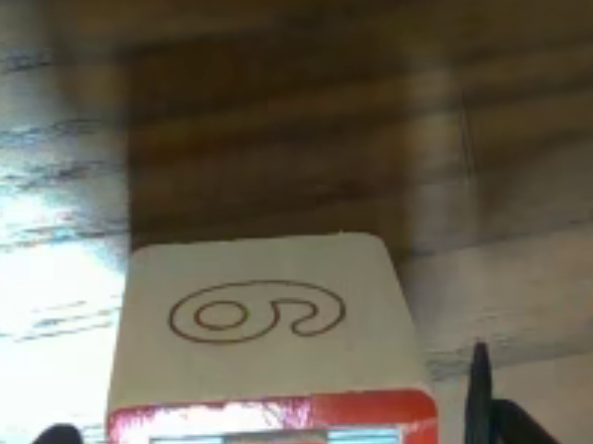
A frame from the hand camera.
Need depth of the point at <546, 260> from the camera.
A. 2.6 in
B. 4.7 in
B.
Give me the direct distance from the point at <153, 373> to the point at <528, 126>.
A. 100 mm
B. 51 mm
B.
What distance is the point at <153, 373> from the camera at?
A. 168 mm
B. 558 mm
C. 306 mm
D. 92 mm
D.
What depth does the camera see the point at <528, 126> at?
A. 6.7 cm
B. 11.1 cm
B.
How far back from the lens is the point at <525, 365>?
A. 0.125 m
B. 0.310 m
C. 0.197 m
A.
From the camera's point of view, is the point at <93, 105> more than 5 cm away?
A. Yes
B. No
A.
